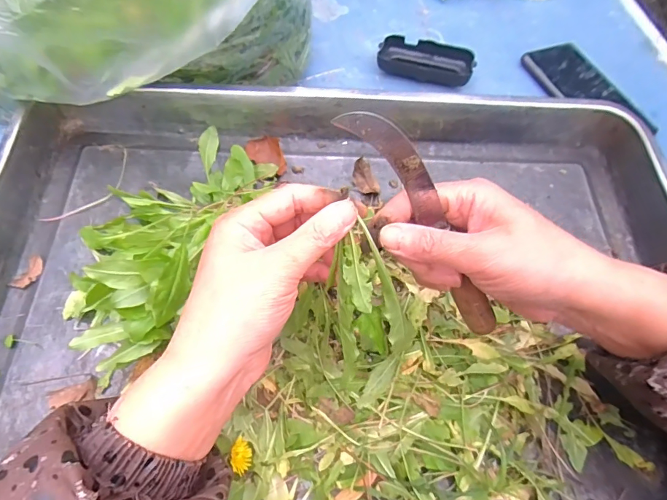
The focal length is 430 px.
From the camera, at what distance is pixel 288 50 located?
0.444m

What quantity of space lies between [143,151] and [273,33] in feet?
0.562

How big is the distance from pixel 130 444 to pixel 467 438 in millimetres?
219

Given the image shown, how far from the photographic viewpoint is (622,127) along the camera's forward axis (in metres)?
0.416

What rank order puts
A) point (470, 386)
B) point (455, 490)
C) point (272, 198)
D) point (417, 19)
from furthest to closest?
point (417, 19) > point (470, 386) > point (455, 490) > point (272, 198)

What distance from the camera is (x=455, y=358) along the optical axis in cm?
33.2

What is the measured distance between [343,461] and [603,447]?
0.189 m

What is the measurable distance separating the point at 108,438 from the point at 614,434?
0.337m

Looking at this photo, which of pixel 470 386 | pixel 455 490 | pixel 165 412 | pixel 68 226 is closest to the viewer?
pixel 165 412

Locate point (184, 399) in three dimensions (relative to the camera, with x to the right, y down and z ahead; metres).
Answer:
(-0.071, 0.070, 0.199)

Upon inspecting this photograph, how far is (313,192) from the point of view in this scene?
0.247 m

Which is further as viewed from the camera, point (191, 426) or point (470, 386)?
point (470, 386)

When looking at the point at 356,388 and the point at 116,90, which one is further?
the point at 116,90

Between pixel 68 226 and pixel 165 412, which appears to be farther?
pixel 68 226

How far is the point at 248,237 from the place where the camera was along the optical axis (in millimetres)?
232

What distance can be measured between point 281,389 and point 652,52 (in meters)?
0.586

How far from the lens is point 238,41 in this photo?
38.5 centimetres

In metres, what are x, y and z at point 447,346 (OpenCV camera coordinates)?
(0.089, 0.076, 0.338)

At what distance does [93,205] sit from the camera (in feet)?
1.293

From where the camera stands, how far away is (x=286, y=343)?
334 millimetres

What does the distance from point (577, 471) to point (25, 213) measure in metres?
0.487

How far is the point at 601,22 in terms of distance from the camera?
1.856ft

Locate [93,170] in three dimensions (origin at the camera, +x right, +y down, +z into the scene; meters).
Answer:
(-0.232, -0.077, 0.407)
